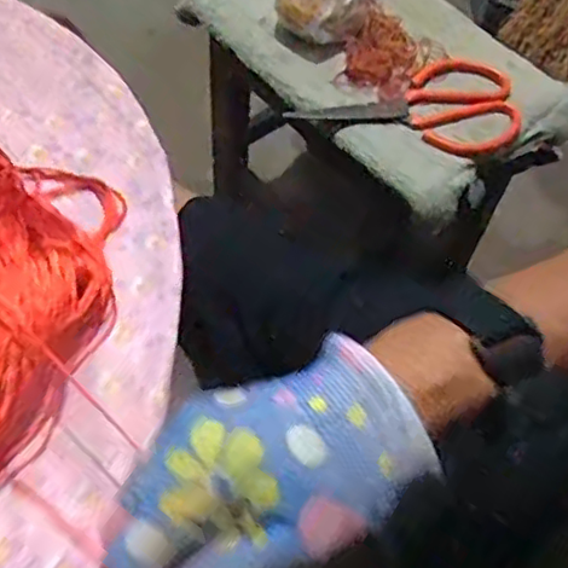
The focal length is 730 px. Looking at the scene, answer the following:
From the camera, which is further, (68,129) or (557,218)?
(557,218)

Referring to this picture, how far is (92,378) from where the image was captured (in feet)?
1.346

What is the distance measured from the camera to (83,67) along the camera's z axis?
571mm

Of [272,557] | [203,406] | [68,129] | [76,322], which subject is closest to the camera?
[272,557]

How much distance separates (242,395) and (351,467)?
0.051 m

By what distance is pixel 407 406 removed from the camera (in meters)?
0.266

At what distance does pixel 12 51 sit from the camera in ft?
1.953

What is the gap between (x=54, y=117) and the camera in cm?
54.2

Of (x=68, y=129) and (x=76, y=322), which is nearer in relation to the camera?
(x=76, y=322)

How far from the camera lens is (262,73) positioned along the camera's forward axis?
0.659 m

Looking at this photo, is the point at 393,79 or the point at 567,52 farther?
the point at 567,52

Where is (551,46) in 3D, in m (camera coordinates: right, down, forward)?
(0.386, -0.342, 1.041)

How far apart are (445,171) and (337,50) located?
0.151 meters

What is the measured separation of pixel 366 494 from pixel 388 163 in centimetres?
39.0

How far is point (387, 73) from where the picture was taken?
65.3 centimetres

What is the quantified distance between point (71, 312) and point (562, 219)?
31.64 inches

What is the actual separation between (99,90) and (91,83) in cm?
1.1

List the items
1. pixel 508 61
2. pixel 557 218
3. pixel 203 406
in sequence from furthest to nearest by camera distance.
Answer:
pixel 557 218
pixel 508 61
pixel 203 406

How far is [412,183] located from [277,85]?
0.518ft

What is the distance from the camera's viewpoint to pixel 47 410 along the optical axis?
38.9 cm

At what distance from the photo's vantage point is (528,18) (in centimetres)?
104.4

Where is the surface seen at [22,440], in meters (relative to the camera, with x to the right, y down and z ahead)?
(-0.137, 0.082, 0.381)

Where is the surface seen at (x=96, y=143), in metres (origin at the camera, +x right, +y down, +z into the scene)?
(-0.136, -0.102, 0.524)
